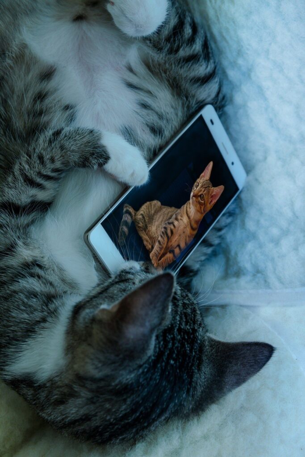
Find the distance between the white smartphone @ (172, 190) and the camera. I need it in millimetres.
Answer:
approximately 501 millimetres
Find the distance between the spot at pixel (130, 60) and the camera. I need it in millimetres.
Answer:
approximately 504 millimetres
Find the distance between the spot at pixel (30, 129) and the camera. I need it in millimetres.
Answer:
approximately 482 millimetres
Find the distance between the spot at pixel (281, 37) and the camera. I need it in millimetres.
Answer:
approximately 519 millimetres
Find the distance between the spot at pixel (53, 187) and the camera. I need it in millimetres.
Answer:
approximately 470 millimetres
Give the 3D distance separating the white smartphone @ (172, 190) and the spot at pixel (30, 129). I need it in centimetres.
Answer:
approximately 12 centimetres
